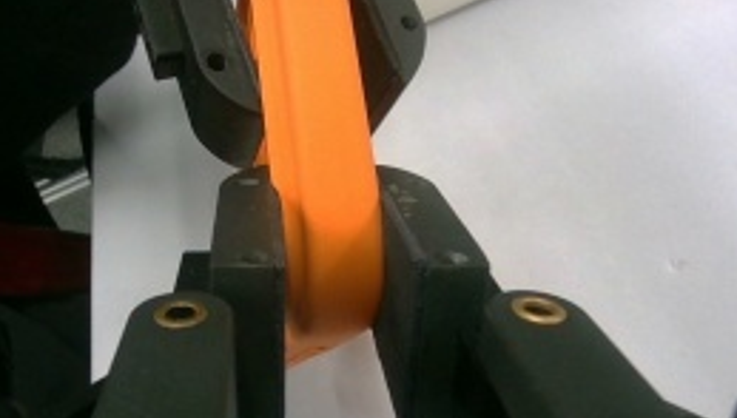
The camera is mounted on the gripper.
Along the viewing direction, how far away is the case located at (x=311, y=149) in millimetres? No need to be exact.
around 101 millimeters
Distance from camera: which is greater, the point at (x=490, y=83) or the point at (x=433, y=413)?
the point at (x=490, y=83)
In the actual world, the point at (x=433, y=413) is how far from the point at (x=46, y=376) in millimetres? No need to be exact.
around 290 millimeters
